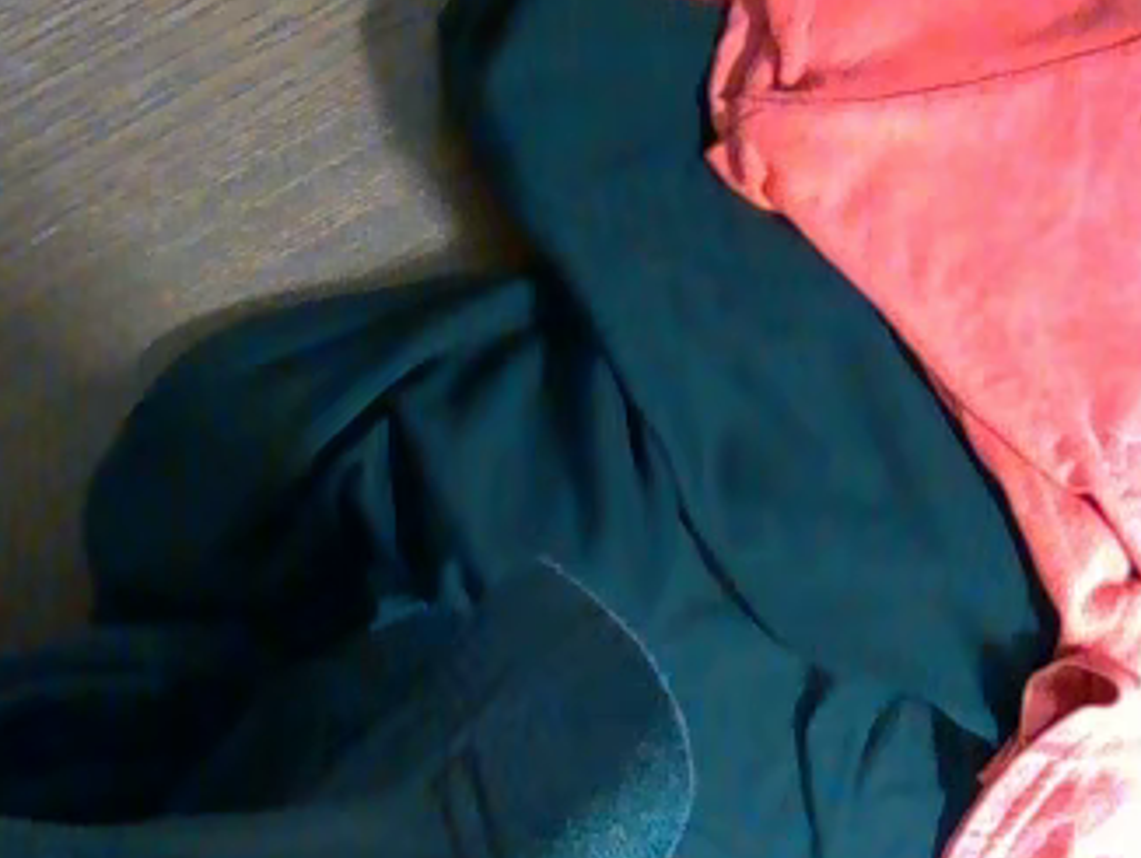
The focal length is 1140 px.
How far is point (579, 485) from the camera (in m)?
0.304
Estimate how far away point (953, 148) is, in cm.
31.4
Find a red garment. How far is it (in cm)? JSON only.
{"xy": [1020, 120], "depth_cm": 31.8}
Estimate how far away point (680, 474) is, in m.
0.318
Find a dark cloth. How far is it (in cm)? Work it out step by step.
Position in the image: (656, 418)
Opposite edges: (375, 295), (1045, 653)
Size in pixels = sqrt((1045 - 375)^2 + (653 - 295)^2) = 760 px
Actual size ≈ 22.1 cm
Depth = focal length * actual size / size in pixels = 1140 * 22.1 / 760 = 33.1 cm
